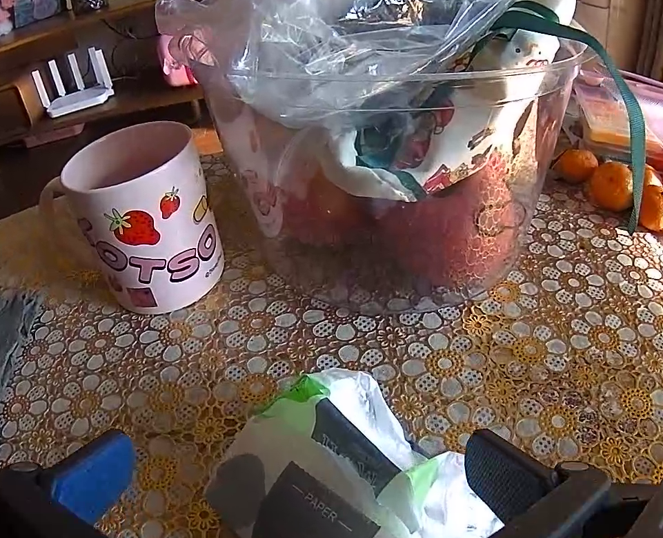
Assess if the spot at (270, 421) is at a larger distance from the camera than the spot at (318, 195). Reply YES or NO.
NO.

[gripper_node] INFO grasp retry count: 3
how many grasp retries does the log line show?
the log line shows 3 grasp retries.

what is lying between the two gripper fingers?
a crumpled white and green plastic packet

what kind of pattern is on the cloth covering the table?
a lacy flower pattern

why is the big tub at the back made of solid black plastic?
it isn't black, it's clear plastic

